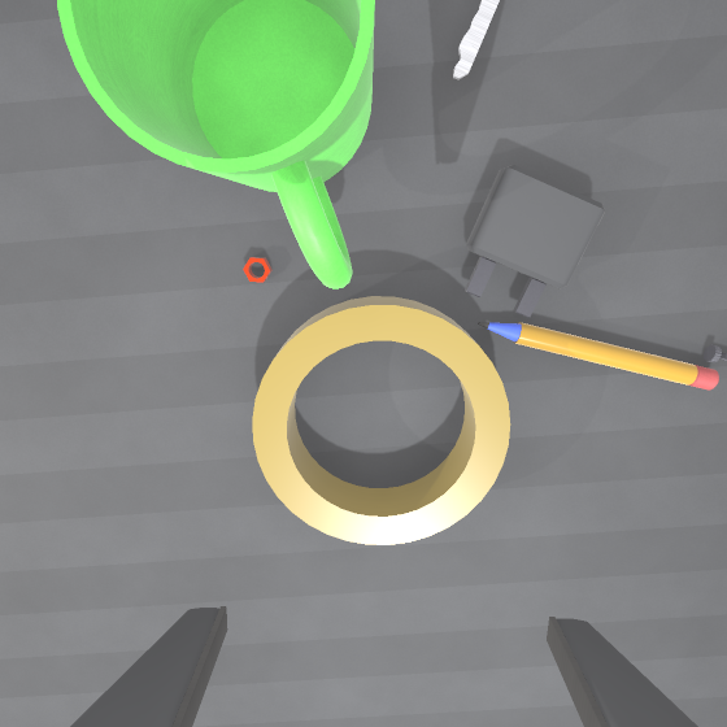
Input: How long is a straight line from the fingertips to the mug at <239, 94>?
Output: approx. 0.185 metres
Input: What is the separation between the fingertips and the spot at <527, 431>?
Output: approx. 0.146 metres
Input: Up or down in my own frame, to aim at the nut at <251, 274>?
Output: up
